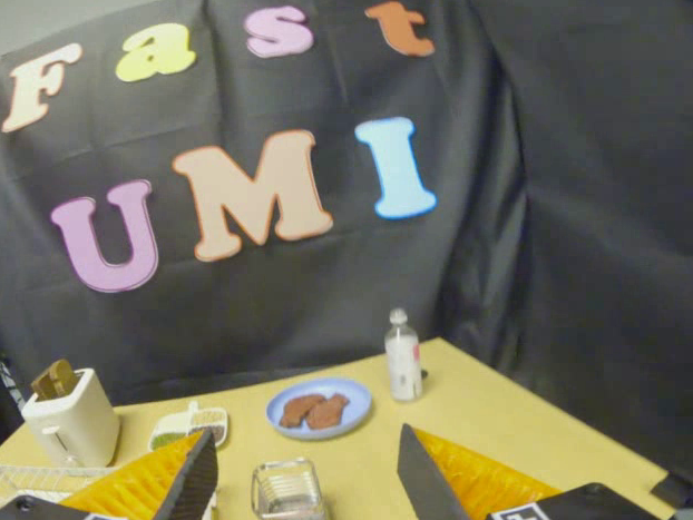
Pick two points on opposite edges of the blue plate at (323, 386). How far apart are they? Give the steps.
True size: about 20.5 cm
Edges: (268, 421), (370, 396)
Size in the image = sqrt((370 - 268)^2 + (421 - 396)^2) = 105 px
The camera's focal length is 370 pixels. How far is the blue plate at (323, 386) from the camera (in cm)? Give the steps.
Depth = focal length * true size / size in the image = 370 * 20.5 / 105 = 72.2 cm
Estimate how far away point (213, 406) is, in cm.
78.0
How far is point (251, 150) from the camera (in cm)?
88.4
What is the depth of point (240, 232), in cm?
93.2
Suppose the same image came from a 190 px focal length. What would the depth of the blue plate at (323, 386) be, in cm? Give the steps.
Depth = focal length * true size / size in the image = 190 * 20.5 / 105 = 37.1 cm
